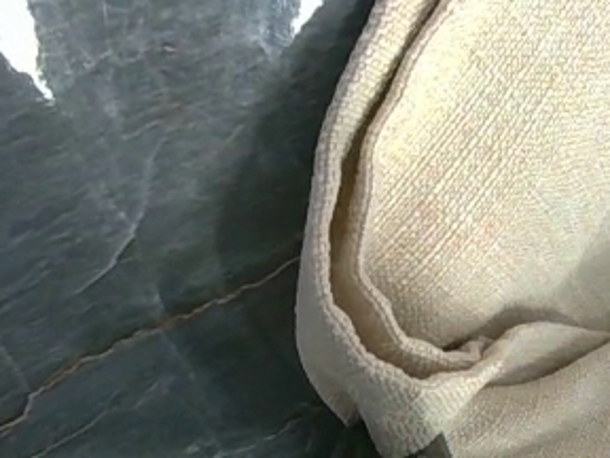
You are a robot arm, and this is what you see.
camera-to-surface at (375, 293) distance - 0.12 meters
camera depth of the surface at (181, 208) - 0.10 meters
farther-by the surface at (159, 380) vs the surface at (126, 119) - 0.02 meters
